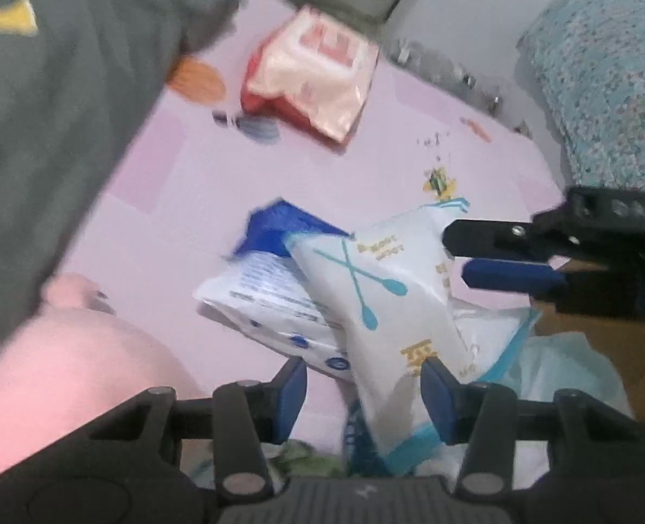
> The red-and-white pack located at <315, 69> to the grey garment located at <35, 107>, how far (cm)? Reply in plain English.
The distance of the red-and-white pack located at <315, 69> from the grey garment located at <35, 107> is about 23.6cm.
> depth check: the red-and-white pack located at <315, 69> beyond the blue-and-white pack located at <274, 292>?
Yep.
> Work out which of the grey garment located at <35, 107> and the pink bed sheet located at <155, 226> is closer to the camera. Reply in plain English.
Checking the grey garment located at <35, 107> against the pink bed sheet located at <155, 226>, the one with less depth is the grey garment.
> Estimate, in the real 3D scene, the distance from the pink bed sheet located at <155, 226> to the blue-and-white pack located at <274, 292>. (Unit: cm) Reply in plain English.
The blue-and-white pack located at <274, 292> lies at a distance from the pink bed sheet located at <155, 226> of about 9.0cm.
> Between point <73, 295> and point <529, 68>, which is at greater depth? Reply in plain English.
Of point <73, 295> and point <529, 68>, the camera is farther from point <529, 68>.
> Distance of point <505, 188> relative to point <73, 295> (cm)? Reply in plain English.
Point <73, 295> and point <505, 188> sit about 48.3cm from each other.
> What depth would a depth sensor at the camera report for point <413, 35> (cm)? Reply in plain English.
As far as I can tell, point <413, 35> is 182.6cm from the camera.
